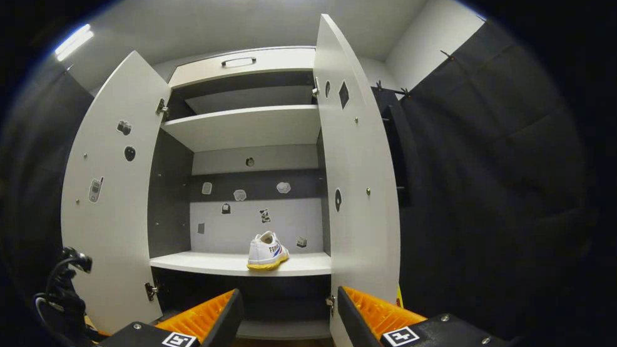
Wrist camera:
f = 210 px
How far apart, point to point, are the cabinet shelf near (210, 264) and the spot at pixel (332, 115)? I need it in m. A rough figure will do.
0.50 meters.

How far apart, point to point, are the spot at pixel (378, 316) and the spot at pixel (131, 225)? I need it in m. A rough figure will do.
0.52 meters.

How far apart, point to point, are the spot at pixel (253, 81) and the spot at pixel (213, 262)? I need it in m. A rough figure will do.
0.64 meters.

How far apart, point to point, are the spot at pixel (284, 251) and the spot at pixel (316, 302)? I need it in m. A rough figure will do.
0.30 meters.

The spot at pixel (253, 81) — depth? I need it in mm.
583 millimeters.

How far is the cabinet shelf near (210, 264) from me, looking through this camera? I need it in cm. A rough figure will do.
43 centimeters.

